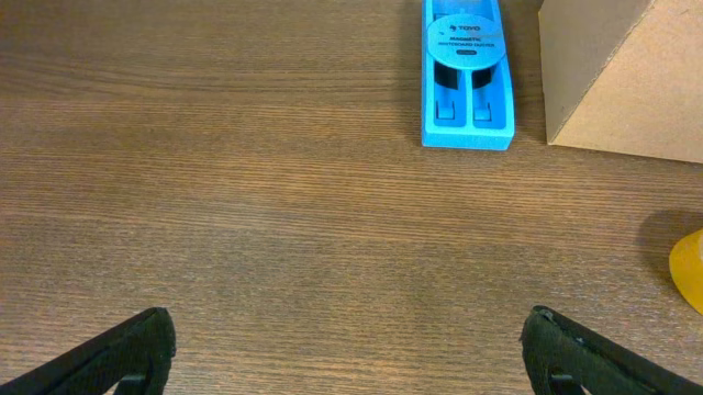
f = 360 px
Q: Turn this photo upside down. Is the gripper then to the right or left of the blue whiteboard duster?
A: right
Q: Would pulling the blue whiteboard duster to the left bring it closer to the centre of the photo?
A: yes
